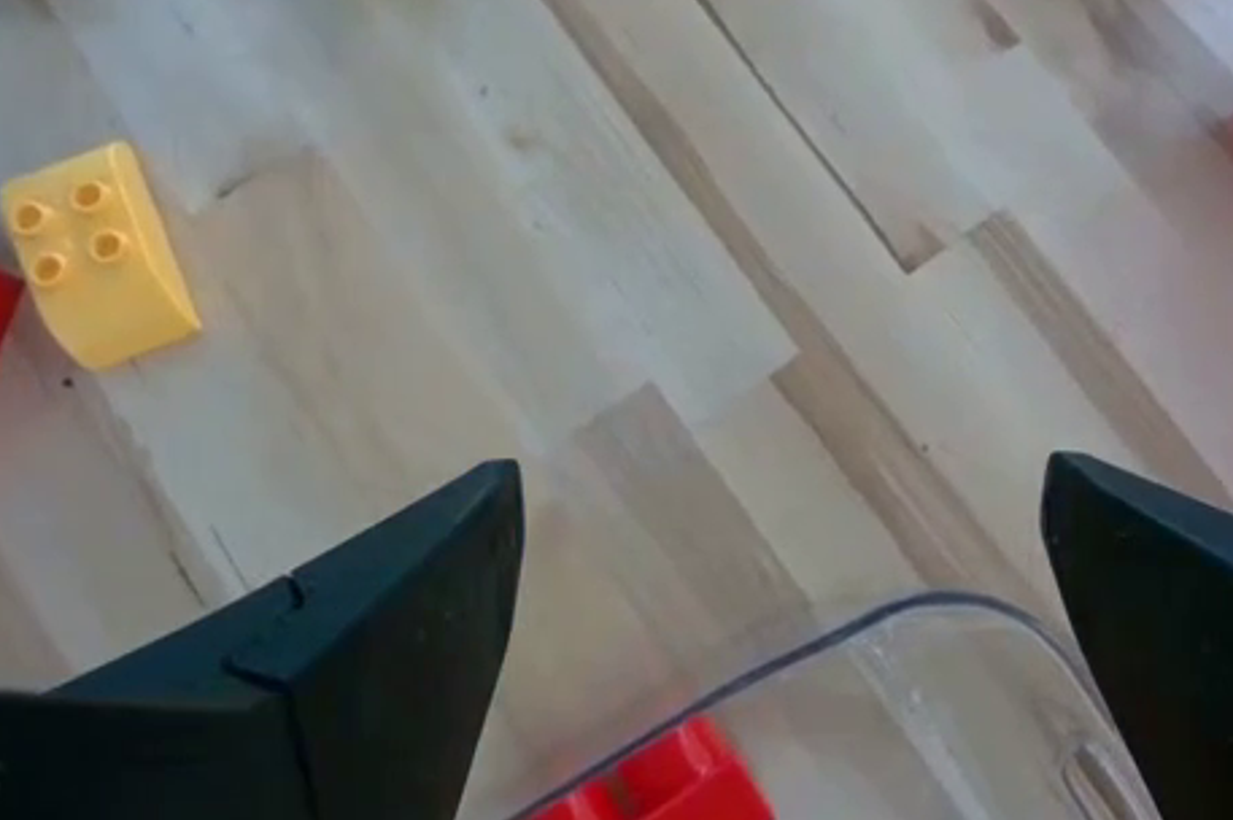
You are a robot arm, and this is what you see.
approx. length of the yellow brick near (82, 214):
59 millimetres.
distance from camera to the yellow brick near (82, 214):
245 millimetres.
